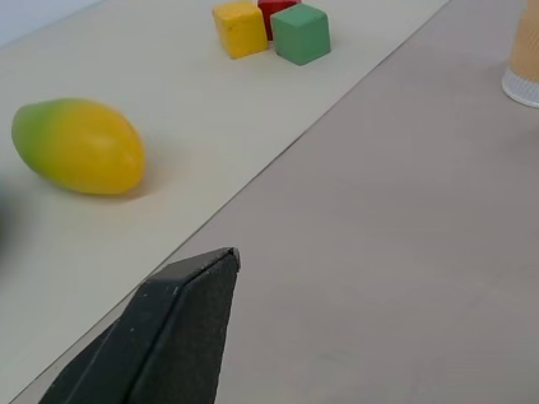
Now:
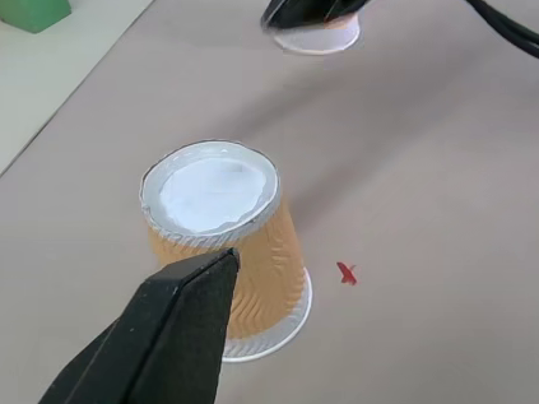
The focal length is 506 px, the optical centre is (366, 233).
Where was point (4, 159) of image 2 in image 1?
[264, 160]
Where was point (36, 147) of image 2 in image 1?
[290, 154]
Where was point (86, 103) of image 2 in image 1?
[332, 125]
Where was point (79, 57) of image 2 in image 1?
[332, 87]
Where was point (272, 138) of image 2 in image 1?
[493, 176]
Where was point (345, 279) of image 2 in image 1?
out of view
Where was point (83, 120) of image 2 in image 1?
[329, 138]
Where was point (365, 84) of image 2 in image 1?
out of view
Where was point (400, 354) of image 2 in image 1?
out of view
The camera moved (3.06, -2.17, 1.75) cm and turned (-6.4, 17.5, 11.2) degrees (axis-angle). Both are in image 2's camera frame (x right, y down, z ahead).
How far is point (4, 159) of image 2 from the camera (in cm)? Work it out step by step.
In image 1: (264, 160)
Lens distortion: too large to triangulate
Estimated depth ≈ 31.5 cm
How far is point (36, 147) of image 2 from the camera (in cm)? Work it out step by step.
In image 1: (290, 154)
Lens distortion: too large to triangulate
Estimated depth ≈ 32.3 cm
